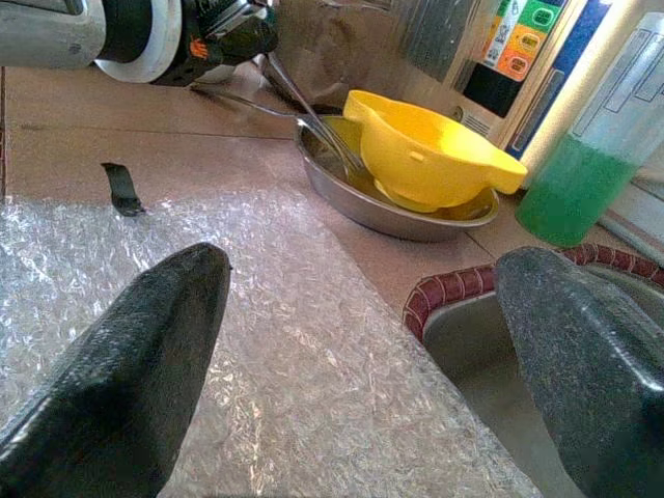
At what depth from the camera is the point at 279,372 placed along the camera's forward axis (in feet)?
0.507

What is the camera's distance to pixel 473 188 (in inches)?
11.65

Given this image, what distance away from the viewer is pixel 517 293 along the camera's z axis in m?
0.092

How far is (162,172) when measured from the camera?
26.6 cm

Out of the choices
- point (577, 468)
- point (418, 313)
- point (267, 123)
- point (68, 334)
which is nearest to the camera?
point (577, 468)

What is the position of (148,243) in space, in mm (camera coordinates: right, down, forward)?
(-85, 0, 193)

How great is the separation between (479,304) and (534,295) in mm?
210

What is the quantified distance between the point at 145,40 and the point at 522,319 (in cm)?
21.2

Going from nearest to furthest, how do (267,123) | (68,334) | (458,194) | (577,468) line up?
(577,468)
(68,334)
(458,194)
(267,123)

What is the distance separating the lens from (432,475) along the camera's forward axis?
137 mm

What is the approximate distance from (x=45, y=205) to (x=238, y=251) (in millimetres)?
93

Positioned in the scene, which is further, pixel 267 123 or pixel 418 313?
pixel 267 123

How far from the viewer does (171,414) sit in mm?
67

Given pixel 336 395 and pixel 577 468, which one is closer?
pixel 577 468

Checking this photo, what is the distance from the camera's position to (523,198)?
14.47 inches

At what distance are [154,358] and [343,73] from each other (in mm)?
390

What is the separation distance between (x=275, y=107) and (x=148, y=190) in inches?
7.97

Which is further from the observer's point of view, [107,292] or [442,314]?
[442,314]

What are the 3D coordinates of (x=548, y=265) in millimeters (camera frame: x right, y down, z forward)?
(44, 4, 84)

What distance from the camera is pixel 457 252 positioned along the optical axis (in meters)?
0.294

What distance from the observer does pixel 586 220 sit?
33.7cm

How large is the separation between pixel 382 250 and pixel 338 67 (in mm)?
218

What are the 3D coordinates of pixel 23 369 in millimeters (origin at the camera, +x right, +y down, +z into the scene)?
(-97, 40, 131)
